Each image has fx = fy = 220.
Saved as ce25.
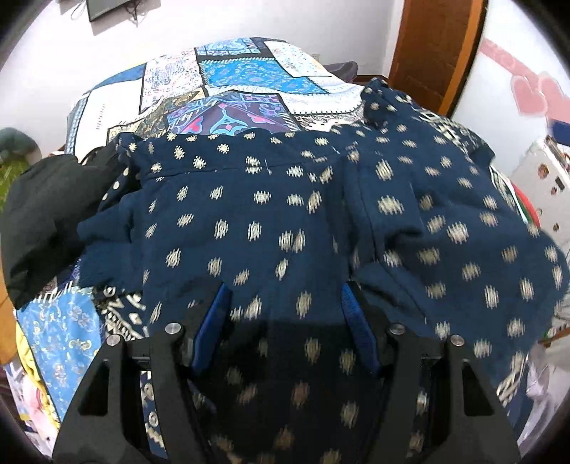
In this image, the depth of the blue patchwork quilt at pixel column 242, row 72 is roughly 0.438 metres.
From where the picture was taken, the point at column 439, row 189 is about 0.124 metres away.
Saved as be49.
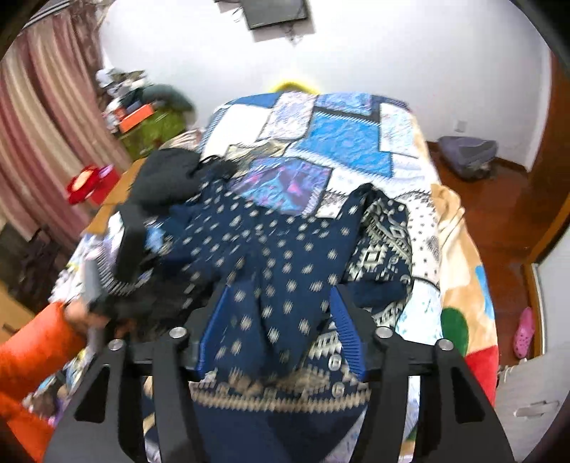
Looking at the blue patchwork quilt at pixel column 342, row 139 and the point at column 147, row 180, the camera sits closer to the point at column 147, row 180.
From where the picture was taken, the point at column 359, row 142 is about 0.556 metres away.
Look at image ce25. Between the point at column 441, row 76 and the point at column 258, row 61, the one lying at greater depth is the point at column 441, row 76.
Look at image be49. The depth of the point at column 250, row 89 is 1.318 metres.
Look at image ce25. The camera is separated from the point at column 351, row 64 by 1.175 metres.
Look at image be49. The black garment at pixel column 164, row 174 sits 0.469 metres from the camera.
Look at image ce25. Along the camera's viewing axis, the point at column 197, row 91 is 0.289 metres out.
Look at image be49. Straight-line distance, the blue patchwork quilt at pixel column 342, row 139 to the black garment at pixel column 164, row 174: 0.493 metres.
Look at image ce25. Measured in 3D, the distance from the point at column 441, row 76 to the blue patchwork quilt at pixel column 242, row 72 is 1.704 metres.
